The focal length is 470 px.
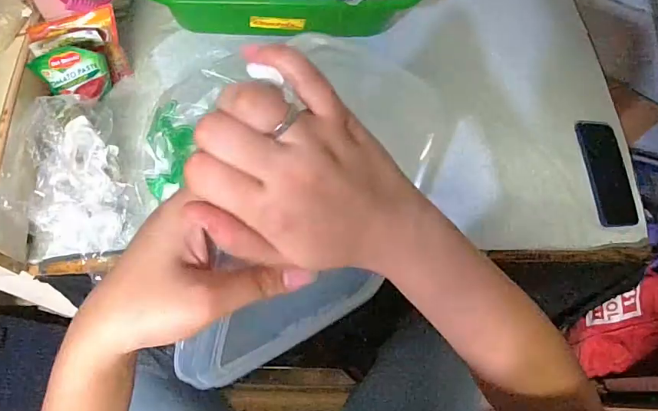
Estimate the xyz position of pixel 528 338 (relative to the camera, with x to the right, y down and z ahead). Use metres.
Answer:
(0.130, 0.081, 0.276)

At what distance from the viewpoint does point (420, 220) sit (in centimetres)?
25.4

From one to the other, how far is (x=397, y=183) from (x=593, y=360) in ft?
4.180

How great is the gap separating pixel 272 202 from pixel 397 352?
520mm

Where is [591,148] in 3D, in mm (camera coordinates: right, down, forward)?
(408, -107, 655)

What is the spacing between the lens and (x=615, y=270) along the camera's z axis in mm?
697

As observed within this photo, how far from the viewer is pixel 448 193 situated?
623mm

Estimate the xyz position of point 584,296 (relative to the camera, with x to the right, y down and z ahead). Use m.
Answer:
(0.460, 0.143, 0.743)

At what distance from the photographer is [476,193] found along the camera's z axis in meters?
0.628

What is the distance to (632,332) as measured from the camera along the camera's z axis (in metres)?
1.112

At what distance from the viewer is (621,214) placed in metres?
0.622

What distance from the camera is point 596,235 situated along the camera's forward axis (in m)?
0.607

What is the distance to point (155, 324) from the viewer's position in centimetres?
21.3

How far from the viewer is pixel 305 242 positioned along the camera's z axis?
8.70 inches
